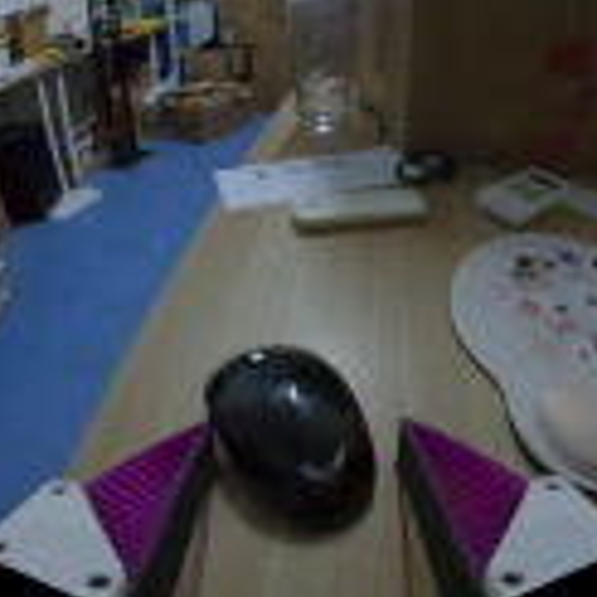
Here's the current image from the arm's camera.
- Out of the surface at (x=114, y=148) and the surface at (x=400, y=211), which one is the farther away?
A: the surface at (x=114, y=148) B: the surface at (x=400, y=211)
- A
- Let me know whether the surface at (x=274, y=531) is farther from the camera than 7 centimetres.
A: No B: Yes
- B
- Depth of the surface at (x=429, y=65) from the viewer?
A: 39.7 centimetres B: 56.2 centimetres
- A
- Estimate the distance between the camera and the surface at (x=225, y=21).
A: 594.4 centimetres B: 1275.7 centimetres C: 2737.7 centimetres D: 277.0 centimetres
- D
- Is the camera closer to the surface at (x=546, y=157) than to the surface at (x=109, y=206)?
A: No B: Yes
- B
